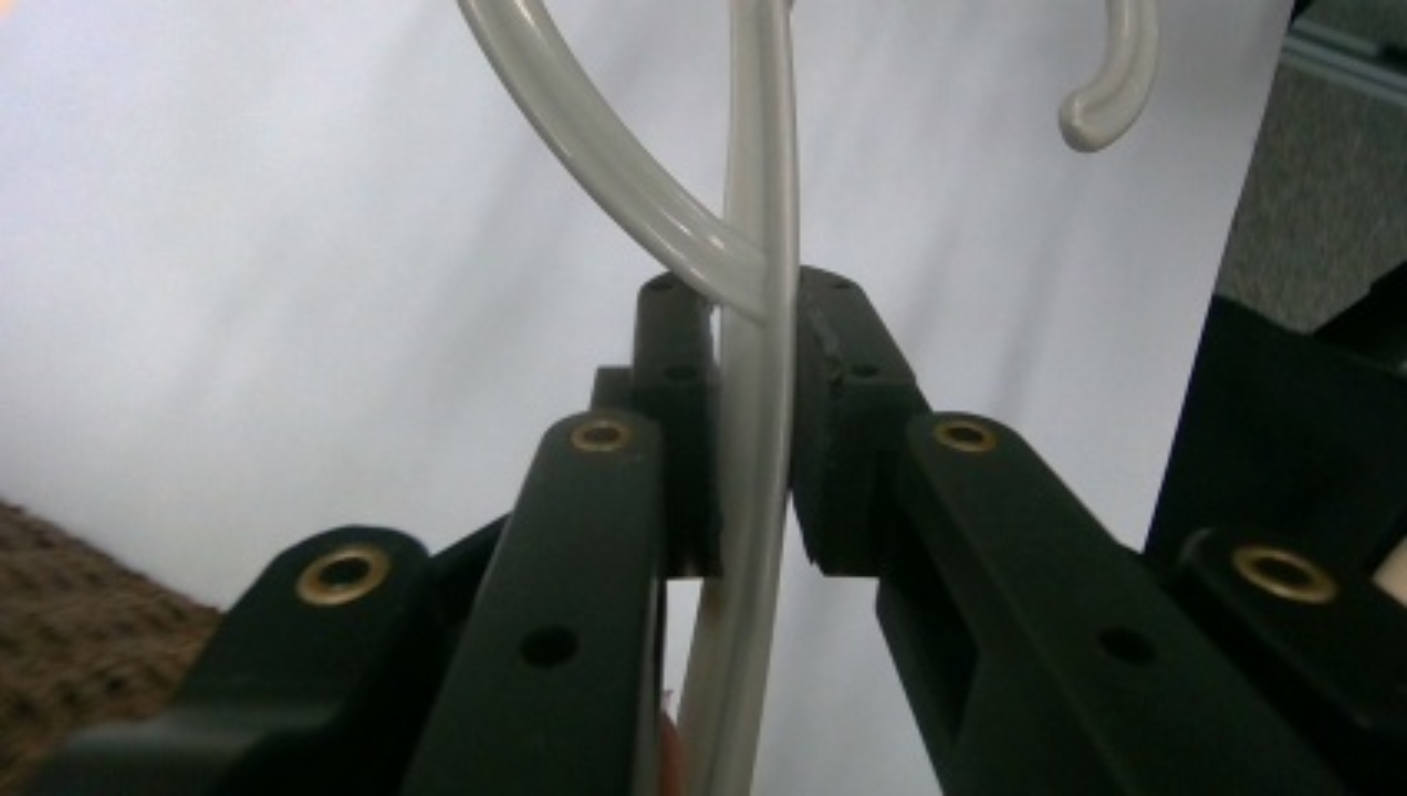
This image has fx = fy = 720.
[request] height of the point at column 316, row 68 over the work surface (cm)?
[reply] Roughly 0.0 centimeters
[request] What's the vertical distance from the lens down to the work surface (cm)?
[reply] Roughly 24.8 centimeters
